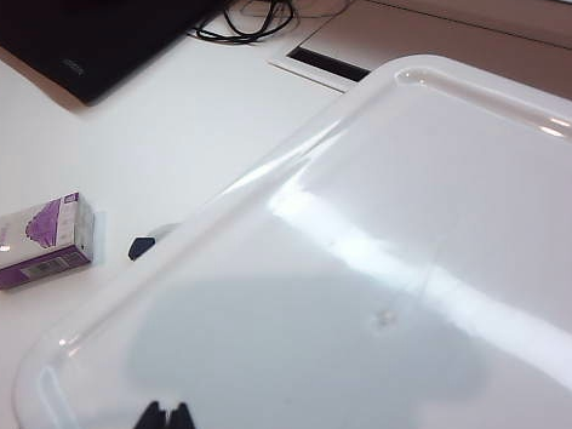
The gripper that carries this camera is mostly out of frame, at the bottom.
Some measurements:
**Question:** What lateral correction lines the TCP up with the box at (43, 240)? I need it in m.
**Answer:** 0.122 left

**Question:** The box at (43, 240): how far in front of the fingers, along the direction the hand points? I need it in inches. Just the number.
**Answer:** 10.0

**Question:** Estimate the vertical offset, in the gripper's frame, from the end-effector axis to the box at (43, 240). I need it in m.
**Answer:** 0.139 down

